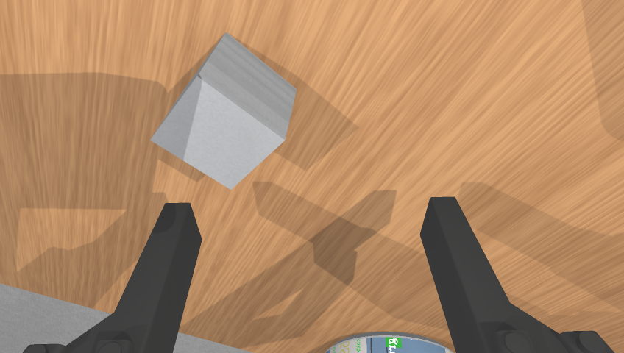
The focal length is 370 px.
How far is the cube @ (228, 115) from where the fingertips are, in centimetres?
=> Looks like 4.4 centimetres.
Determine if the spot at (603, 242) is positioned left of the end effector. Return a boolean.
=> false
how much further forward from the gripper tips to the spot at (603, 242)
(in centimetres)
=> Looks like 1.1 centimetres.
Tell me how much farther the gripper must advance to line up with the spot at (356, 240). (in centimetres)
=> That'd be 2.2 centimetres.
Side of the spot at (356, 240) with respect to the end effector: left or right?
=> Going by the photo, right.
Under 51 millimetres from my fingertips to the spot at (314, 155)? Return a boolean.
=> true
